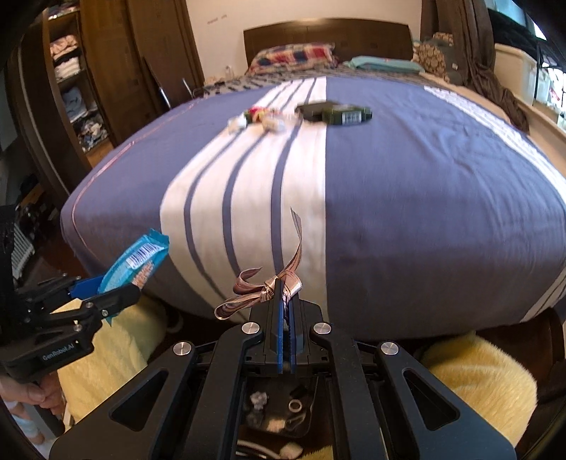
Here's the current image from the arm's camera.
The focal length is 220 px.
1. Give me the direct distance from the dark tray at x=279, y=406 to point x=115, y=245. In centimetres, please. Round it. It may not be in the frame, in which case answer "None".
51
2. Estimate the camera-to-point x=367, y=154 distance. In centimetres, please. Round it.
22
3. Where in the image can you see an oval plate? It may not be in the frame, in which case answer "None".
None
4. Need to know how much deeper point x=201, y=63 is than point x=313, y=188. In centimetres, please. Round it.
142
